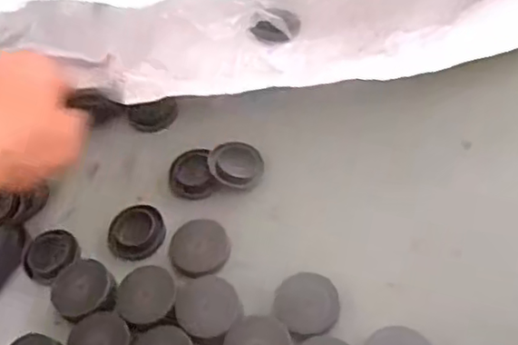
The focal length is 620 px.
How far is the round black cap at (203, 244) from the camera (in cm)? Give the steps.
Edge pixels: (168, 248), (230, 248)
Actual size ≈ 3.4 cm
Size in pixels = 230 - 168 = 62 px
Distance = focal length * actual size / size in pixels = 620 * 3.4 / 62 = 34.0 cm
